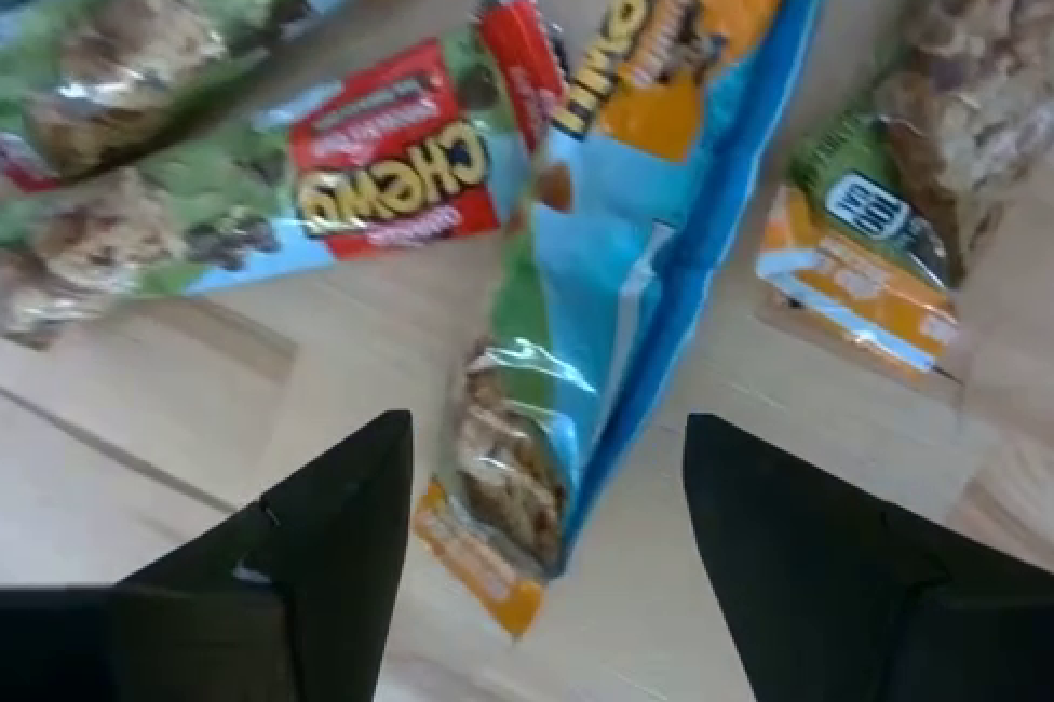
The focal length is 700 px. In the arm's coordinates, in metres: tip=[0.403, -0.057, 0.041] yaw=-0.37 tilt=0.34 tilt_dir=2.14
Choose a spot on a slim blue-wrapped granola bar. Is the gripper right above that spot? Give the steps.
Slim blue-wrapped granola bar: pixel (577, 392)
Spot straight below the gripper: (559, 426)
Gap right in the image ≈ 0.003 m
Gap up in the image ≈ 0.006 m
Image right, in the arm's axes = (cos(yaw), sin(yaw)) = (cos(-0.37), sin(-0.37)) = (0.932, -0.362)
Image up, in the arm's axes = (-sin(yaw), cos(yaw)) = (0.362, 0.932)
Move = gap right × image right + gap up × image up = 0.003 × (0.932, -0.362) + 0.006 × (0.362, 0.932) = (0.005, 0.005) m
New position = tip + move = (0.403, -0.057) + (0.005, 0.005) = (0.408, -0.052) m
Distance to move = √(0.005² + 0.005²) = 0.007 m
Lined up (within 0.02 m)? 0.007 < 0.02, so yes
